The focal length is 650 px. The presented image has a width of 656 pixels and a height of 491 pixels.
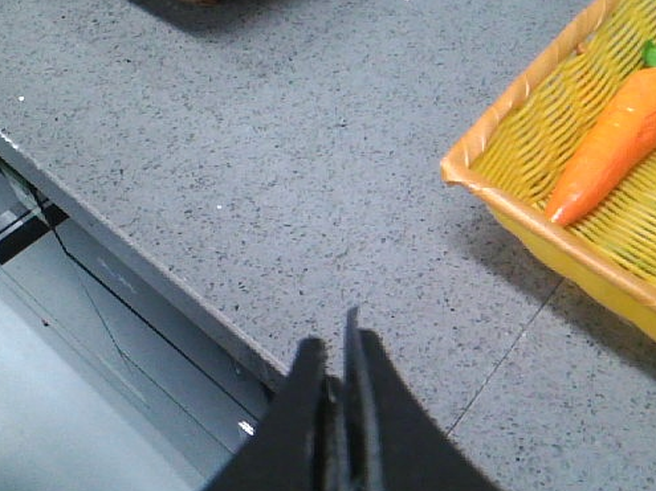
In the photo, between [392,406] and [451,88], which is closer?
[392,406]

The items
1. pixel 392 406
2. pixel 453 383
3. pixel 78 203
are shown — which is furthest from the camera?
pixel 78 203

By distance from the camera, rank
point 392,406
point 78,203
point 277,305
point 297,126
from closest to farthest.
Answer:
point 392,406 < point 277,305 < point 78,203 < point 297,126

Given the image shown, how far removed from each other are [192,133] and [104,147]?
0.181 ft

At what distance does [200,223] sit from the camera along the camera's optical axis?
37.6 centimetres

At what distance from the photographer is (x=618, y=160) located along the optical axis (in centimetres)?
36.4

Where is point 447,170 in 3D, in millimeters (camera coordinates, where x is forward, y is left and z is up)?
(310, -57, 36)

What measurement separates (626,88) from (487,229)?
122 mm

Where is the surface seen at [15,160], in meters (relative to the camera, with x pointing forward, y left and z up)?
(0.419, 0.200, 0.055)

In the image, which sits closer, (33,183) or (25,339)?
(33,183)

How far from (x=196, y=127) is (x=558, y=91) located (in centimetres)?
22.2

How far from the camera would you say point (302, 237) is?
1.218 ft

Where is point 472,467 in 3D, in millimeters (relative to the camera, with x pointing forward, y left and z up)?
(75, -16, -25)

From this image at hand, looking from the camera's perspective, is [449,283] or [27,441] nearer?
[449,283]

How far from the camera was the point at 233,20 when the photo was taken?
1.567ft

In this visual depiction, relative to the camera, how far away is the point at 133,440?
3.684ft

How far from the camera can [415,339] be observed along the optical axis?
0.34 m

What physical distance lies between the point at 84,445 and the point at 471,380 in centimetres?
96.1

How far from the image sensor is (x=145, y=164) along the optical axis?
399mm

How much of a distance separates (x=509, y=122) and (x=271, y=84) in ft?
0.57

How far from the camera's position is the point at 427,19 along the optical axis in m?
0.48

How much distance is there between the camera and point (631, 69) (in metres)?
0.42

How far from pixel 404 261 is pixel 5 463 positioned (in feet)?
3.26
